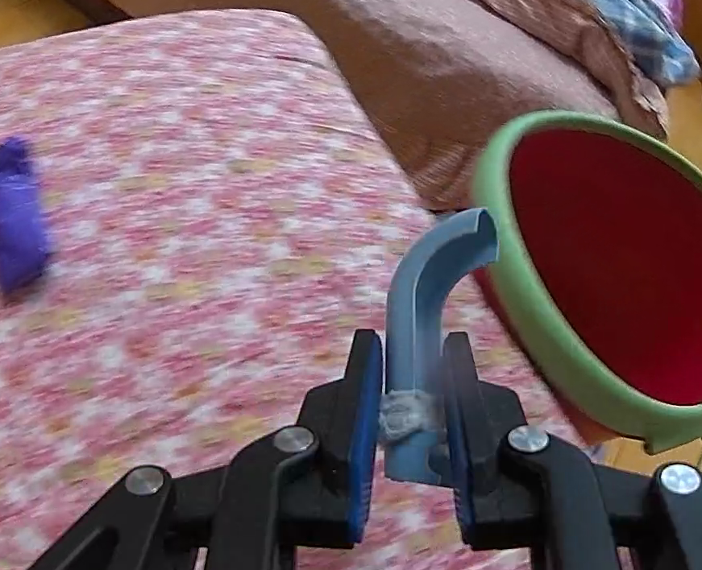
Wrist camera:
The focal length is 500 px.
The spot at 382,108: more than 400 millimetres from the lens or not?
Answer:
yes
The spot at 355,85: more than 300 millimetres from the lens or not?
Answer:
yes
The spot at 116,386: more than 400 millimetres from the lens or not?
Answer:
no
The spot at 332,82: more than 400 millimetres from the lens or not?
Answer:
no
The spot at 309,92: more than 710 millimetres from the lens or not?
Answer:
no
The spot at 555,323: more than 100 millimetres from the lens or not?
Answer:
yes
